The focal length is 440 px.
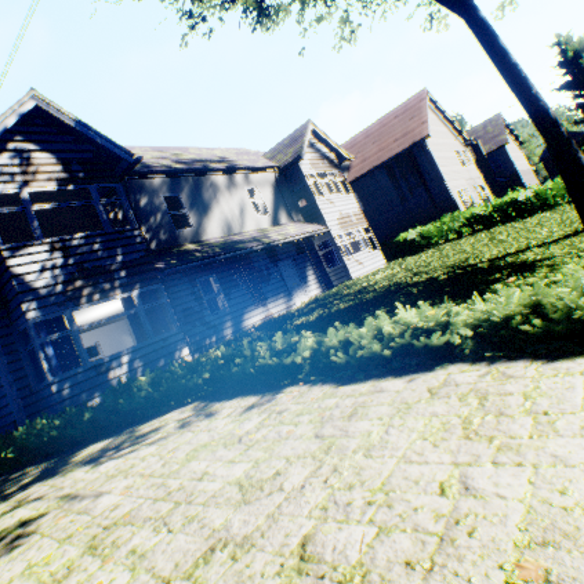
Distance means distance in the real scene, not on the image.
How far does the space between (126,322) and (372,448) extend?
74.0 ft

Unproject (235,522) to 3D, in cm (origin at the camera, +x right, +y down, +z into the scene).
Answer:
(-47, 179, 359)

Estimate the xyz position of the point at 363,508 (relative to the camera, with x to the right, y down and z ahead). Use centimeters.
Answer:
(47, 148, 325)

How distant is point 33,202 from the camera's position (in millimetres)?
19415

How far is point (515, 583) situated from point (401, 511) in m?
0.87

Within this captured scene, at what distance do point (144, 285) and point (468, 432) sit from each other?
10.9 meters

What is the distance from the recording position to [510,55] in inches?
510

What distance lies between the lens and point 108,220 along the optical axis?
1397 centimetres

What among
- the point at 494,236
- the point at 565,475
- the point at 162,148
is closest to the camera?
the point at 565,475

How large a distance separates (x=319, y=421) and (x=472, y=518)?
247 cm

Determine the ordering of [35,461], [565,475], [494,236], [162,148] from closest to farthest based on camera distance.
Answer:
[565,475], [35,461], [494,236], [162,148]

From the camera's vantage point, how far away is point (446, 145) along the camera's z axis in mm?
34834

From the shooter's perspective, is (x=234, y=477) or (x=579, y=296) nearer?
(x=234, y=477)

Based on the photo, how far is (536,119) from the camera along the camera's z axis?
42.5 feet

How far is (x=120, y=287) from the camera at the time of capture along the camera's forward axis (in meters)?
12.3

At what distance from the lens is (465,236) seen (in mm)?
26925

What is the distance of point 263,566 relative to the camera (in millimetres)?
2954

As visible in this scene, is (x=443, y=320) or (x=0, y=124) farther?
(x=0, y=124)

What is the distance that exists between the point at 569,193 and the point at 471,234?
48.1 ft

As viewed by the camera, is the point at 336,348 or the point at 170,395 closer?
the point at 336,348

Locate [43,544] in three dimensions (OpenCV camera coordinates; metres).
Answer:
(-2.44, 2.45, 4.27)

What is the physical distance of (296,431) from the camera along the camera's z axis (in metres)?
5.11

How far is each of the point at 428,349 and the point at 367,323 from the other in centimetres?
90
